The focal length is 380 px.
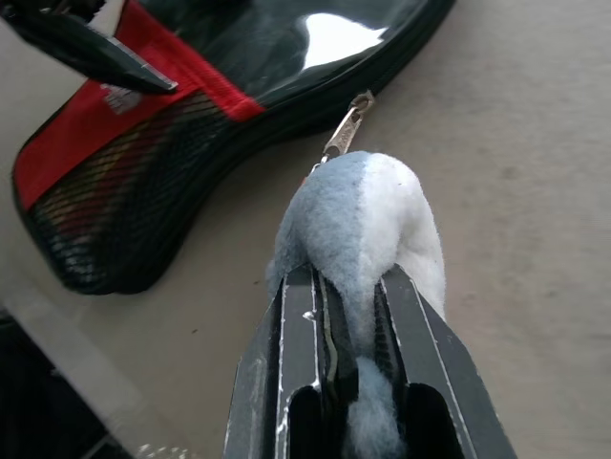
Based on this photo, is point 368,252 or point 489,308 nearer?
point 368,252

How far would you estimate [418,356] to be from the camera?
0.202ft

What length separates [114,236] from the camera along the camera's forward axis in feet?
0.564

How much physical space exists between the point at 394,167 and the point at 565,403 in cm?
8.7

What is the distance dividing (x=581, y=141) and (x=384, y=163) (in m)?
0.083

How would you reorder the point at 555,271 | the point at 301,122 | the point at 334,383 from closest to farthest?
the point at 334,383
the point at 555,271
the point at 301,122

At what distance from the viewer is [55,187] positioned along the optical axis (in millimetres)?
190

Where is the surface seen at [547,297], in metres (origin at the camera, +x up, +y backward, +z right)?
(-0.022, -0.118, 0.078)

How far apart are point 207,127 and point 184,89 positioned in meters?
0.026

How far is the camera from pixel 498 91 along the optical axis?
13.9cm

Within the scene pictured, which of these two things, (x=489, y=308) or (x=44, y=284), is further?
(x=44, y=284)

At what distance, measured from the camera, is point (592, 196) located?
4.75 inches

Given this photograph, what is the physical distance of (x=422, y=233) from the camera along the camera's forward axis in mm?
93

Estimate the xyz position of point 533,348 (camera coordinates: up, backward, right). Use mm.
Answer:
(-37, -116, 72)

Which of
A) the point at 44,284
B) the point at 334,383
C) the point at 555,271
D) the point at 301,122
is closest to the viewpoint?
the point at 334,383

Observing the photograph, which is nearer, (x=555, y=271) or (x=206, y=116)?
(x=555, y=271)

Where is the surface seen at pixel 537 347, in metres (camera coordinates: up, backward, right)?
(-0.037, -0.116, 0.073)

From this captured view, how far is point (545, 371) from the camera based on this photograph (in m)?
0.113

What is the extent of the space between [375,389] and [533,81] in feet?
0.425

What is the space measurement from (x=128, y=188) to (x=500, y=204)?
15.5cm

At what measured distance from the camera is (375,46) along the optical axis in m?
0.148

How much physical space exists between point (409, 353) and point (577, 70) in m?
0.130

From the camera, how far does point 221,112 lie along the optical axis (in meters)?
0.159
